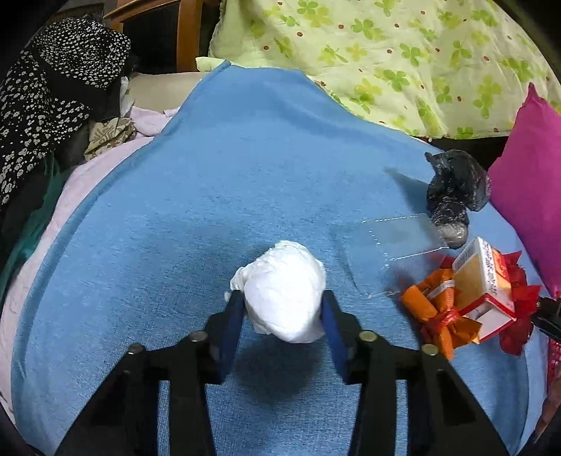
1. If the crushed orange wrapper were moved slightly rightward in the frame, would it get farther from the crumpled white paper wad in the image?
yes
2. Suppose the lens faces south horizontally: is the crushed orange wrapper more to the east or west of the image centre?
west
